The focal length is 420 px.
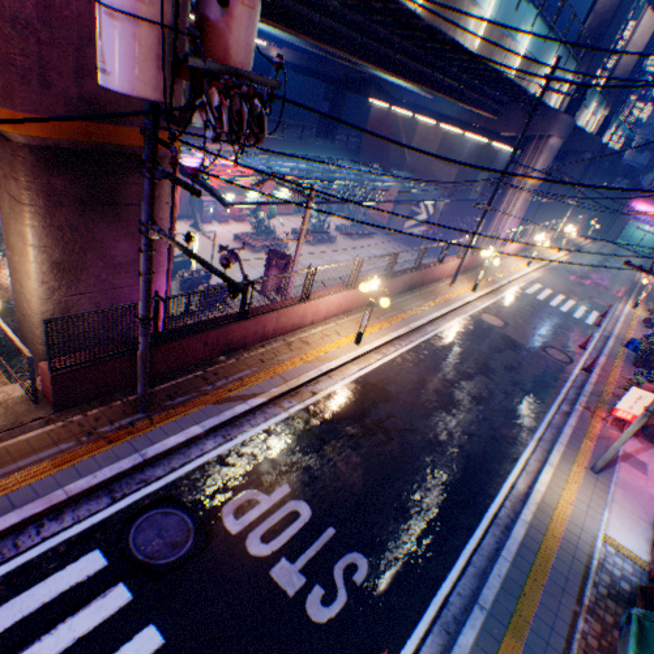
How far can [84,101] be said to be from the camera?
7.74 metres

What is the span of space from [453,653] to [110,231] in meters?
10.3

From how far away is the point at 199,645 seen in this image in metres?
5.74

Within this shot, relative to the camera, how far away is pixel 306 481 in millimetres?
8839

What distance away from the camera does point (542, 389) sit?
15.4 meters

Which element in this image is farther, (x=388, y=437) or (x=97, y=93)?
(x=388, y=437)

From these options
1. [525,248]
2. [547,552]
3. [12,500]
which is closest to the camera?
[12,500]

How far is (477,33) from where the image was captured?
1749cm

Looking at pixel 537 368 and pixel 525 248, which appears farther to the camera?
pixel 525 248

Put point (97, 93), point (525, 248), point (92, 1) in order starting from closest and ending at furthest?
point (92, 1) < point (97, 93) < point (525, 248)

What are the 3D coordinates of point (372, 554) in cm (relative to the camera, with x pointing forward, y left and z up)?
(773, -89, -443)

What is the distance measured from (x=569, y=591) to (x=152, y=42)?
443 inches

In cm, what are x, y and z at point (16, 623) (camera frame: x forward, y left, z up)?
(545, 427, -408)

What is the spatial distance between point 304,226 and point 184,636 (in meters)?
12.1

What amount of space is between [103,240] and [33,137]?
7.35 ft

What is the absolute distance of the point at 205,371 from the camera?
1080 centimetres

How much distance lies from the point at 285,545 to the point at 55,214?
25.0 ft

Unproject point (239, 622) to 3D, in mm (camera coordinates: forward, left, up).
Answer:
(6140, 1362, -4613)

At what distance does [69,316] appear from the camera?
7574 millimetres

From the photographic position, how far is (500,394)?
1423 cm

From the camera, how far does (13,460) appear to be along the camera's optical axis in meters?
7.31

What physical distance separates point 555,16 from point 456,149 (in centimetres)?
1964

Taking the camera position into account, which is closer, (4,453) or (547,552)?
(4,453)
